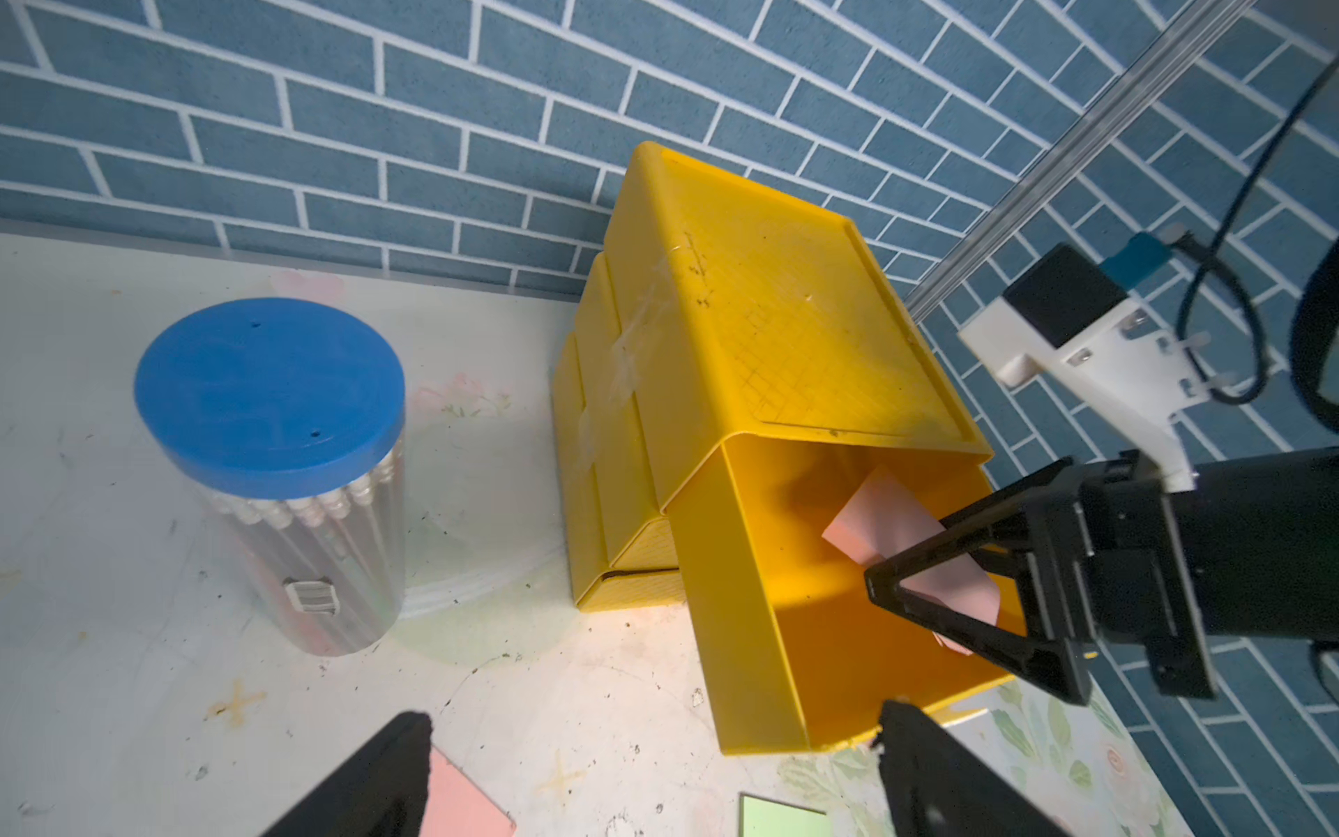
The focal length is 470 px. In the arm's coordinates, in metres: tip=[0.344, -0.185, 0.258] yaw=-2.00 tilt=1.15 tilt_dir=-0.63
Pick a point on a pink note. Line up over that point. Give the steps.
Pink note: pixel (881, 521)
Where the gripper would land: (479, 785)
Gap right in the image ≈ 0.131 m
Gap up in the image ≈ 0.088 m
Image right, in the arm's axes = (cos(yaw), sin(yaw)) = (cos(-2.00), sin(-2.00)) = (-0.416, -0.909)
Image up, in the arm's axes = (-sin(yaw), cos(yaw)) = (0.909, -0.416)
Move = gap right * image right + gap up * image up = 0.131 * (-0.416, -0.909) + 0.088 * (0.909, -0.416) = (0.025, -0.156) m
Target = tip + move = (0.344, -0.185) + (0.025, -0.156) = (0.369, -0.341) m
Distance to move = sqrt(0.025^2 + (-0.156)^2) = 0.158 m
Lined up before the move (within 0.02 m)? 0.158 >= 0.02, so no
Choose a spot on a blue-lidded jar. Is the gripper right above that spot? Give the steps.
Blue-lidded jar: pixel (267, 381)
Where the gripper would land: (479, 785)
Gap right in the image ≈ -0.110 m
Gap up in the image ≈ 0.086 m
Image right, in the arm's axes = (cos(yaw), sin(yaw)) = (cos(-2.00), sin(-2.00)) = (-0.416, -0.909)
Image up, in the arm's axes = (-sin(yaw), cos(yaw)) = (0.909, -0.416)
Move = gap right * image right + gap up * image up = -0.110 * (-0.416, -0.909) + 0.086 * (0.909, -0.416) = (0.124, 0.064) m
Target = tip + move = (0.344, -0.185) + (0.124, 0.064) = (0.468, -0.121) m
Distance to move = sqrt(0.124^2 + 0.064^2) = 0.140 m
Lined up (within 0.02 m)? 0.140 >= 0.02, so no
